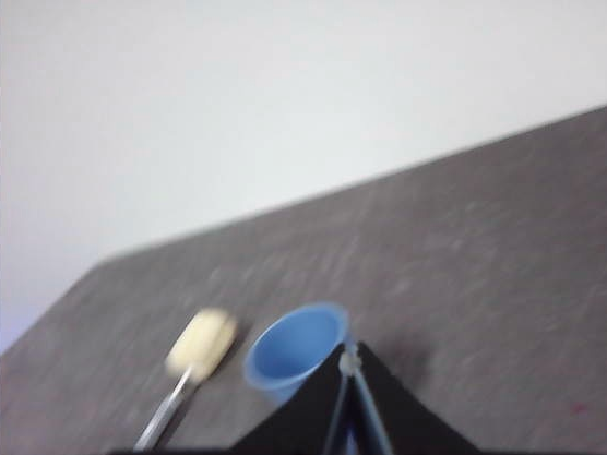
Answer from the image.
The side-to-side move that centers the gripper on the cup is 0.044 metres left.
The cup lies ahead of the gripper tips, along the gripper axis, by 0.239 metres.
